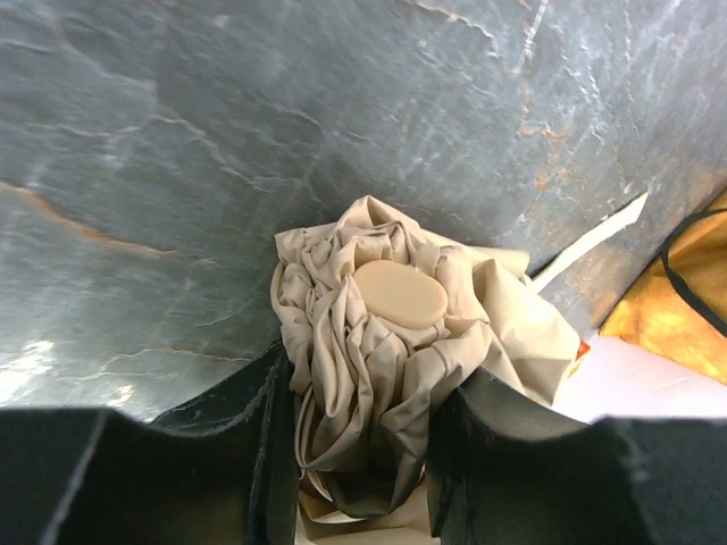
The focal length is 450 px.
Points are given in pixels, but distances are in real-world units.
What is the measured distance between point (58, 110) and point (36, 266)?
0.108ft

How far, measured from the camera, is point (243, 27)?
8.1 centimetres

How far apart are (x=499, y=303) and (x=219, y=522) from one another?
12.9cm

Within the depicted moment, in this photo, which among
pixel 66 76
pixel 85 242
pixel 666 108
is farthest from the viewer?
pixel 666 108

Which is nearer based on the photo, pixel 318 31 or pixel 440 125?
pixel 318 31

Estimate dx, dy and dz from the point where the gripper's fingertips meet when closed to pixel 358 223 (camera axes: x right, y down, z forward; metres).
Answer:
(-0.001, -0.034, -0.027)

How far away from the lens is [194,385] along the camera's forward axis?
0.146 meters

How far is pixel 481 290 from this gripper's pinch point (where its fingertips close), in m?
0.050

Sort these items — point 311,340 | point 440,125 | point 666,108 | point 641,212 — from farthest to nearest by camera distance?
point 641,212 → point 666,108 → point 440,125 → point 311,340

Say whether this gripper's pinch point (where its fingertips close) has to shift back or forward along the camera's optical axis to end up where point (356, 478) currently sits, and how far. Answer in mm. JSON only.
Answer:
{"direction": "back", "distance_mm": 35}

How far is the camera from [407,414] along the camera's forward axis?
9.8cm

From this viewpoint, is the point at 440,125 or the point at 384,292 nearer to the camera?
the point at 384,292

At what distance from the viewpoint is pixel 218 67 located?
0.083 m

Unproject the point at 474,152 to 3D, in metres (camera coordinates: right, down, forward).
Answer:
(0.036, -0.042, 0.155)

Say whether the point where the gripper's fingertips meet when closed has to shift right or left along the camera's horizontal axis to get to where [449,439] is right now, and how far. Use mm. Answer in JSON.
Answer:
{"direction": "right", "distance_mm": 17}

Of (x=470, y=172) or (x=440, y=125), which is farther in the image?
(x=470, y=172)

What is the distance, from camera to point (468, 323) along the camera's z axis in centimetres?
10.9

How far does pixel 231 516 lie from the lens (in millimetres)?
63

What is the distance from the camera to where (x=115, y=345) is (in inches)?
4.46

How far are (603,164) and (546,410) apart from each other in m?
0.208

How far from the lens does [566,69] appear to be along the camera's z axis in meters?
0.155

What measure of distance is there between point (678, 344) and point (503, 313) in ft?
2.022

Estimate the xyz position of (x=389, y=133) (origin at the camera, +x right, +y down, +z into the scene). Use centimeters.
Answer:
(0.5, -3.9, 12.3)

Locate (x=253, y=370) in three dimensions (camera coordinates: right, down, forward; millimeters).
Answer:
(-26, 22, 101)

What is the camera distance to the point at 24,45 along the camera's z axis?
2.54 inches

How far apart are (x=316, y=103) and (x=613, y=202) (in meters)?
0.266

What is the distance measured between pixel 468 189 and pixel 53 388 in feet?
0.473
